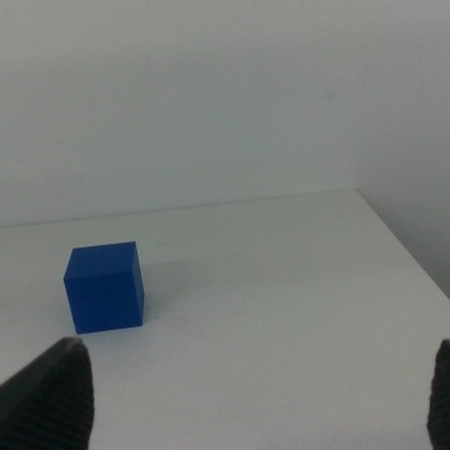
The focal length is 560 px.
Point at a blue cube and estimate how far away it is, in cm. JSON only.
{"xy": [104, 288], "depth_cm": 43.3}
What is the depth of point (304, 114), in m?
0.636
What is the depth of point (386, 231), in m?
0.578
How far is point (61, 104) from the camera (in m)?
0.607
